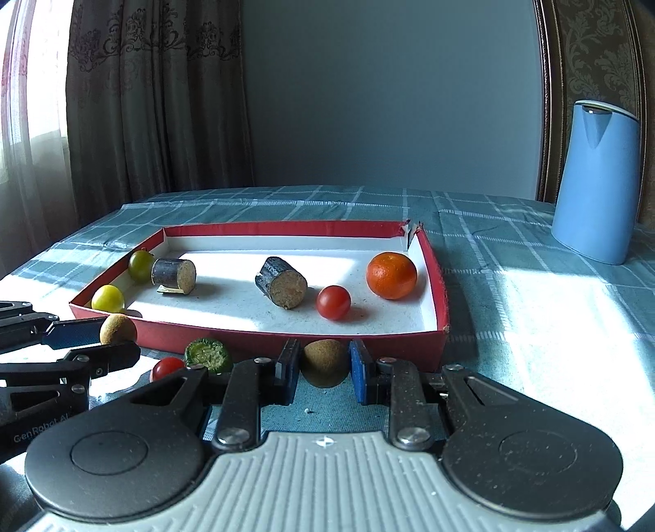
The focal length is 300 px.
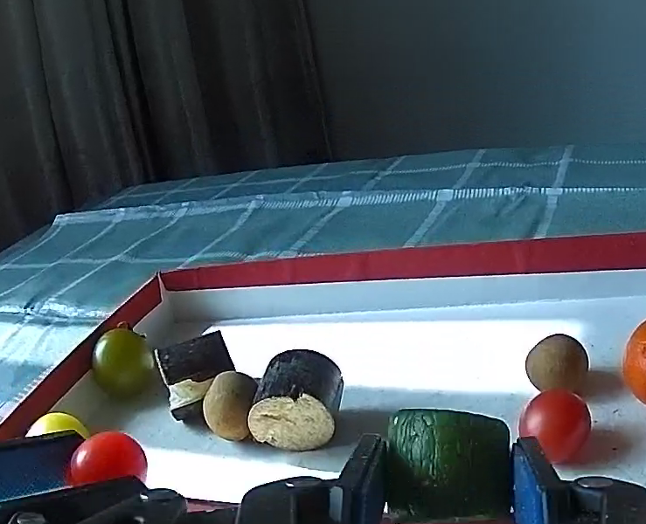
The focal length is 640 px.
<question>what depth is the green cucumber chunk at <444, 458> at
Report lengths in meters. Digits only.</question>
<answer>0.125</answer>
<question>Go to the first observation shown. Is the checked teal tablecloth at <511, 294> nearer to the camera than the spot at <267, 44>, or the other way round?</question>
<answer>checked teal tablecloth at <511, 294></answer>
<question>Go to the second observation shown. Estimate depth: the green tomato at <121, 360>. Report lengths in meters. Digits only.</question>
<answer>0.323</answer>
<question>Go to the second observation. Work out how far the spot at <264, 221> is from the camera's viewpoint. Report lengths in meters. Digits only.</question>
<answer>0.566</answer>
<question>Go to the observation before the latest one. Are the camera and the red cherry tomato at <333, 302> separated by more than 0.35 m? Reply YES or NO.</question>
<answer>NO</answer>
